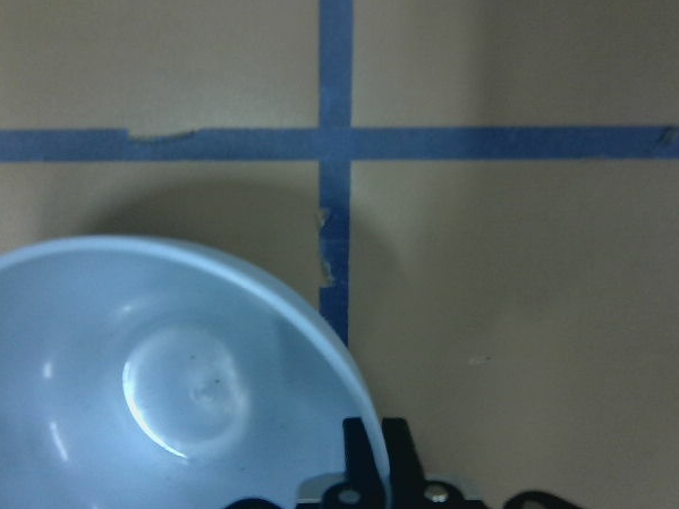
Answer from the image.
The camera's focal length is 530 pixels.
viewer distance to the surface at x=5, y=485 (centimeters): 17
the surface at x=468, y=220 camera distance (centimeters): 17
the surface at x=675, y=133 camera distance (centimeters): 16
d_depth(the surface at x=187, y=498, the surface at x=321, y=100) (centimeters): 3
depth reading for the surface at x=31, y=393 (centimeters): 18
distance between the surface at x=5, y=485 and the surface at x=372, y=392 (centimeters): 13
